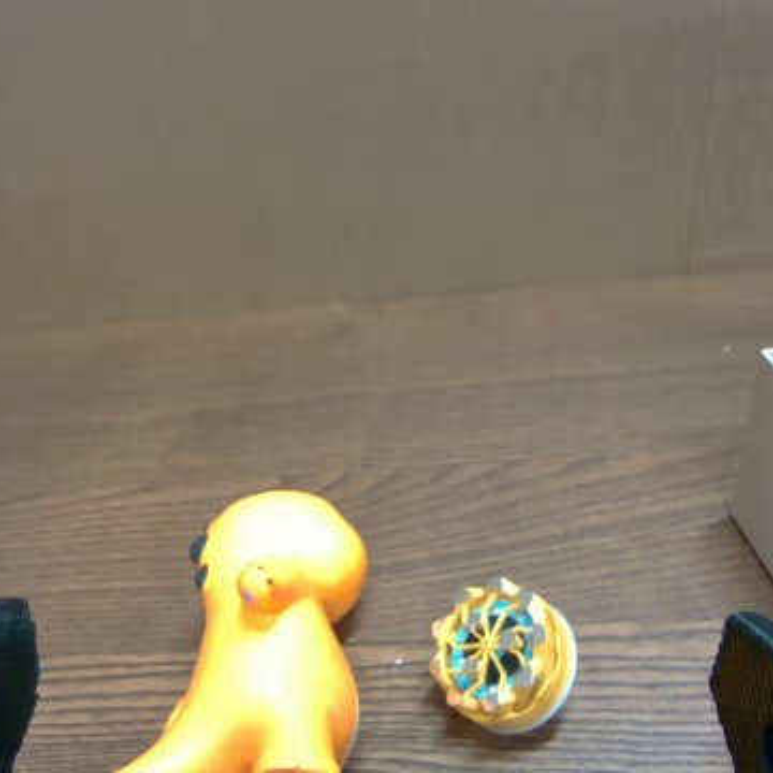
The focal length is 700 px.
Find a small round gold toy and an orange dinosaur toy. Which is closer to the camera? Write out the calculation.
Small round gold toy: at (503, 664), depth ≈ 24.6 cm
Orange dinosaur toy: at (265, 716), depth ≈ 20.3 cm
Compare the depths: 20.3 < 24.6
Closer: orange dinosaur toy
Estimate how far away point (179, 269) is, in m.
0.603
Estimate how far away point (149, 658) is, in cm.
30.1
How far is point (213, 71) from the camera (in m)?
0.520
